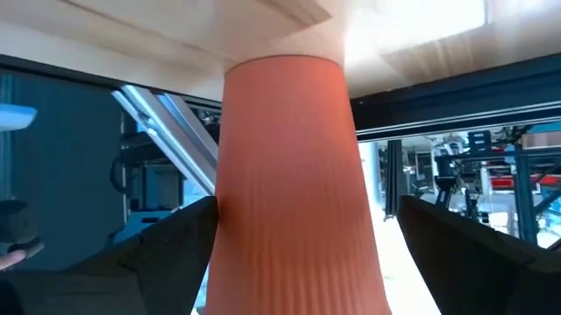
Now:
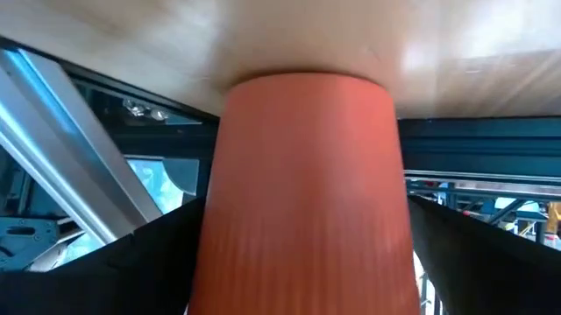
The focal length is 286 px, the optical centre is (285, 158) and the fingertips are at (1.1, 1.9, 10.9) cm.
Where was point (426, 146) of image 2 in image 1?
[413, 107]
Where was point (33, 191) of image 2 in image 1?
[146, 192]
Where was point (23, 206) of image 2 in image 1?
[141, 203]
